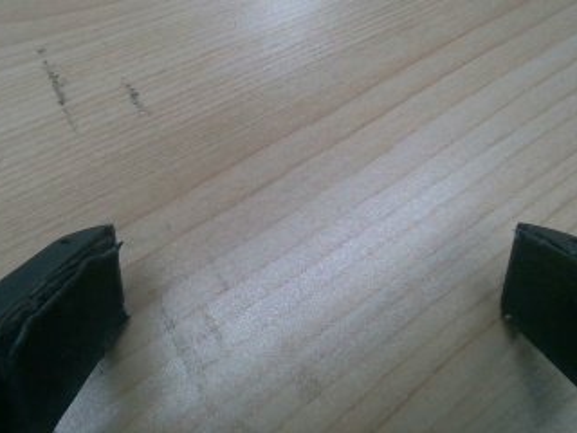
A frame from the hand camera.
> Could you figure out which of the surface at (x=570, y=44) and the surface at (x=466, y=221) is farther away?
the surface at (x=570, y=44)
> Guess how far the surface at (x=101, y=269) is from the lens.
about 2.9 inches
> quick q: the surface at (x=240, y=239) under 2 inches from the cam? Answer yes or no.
no
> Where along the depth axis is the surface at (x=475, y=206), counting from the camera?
about 4.4 inches
